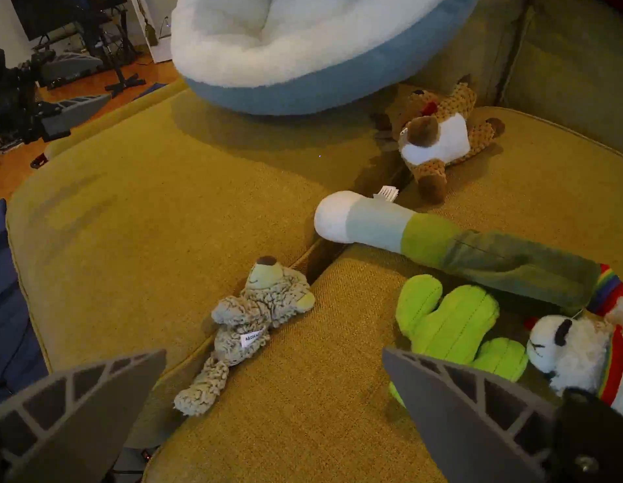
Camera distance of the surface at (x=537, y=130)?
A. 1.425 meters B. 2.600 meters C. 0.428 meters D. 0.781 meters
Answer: C
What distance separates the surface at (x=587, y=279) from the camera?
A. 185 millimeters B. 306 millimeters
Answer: A
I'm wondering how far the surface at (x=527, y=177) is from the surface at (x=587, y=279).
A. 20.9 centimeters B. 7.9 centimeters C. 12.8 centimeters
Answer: A
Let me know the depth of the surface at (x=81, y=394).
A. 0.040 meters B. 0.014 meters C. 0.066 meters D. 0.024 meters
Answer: C
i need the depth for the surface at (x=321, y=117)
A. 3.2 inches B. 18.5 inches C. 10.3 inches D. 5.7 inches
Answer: B
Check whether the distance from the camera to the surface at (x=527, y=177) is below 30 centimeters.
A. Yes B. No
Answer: B
